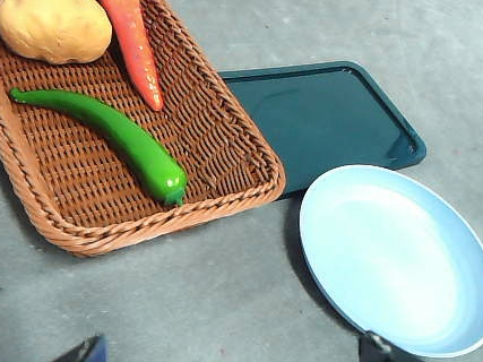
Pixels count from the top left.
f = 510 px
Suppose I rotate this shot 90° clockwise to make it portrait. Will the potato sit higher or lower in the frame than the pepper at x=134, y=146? higher
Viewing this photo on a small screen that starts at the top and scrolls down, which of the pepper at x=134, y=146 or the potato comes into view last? the pepper
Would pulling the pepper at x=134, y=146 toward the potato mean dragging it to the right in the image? no
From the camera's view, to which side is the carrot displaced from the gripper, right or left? left
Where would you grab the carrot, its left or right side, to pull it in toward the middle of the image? right
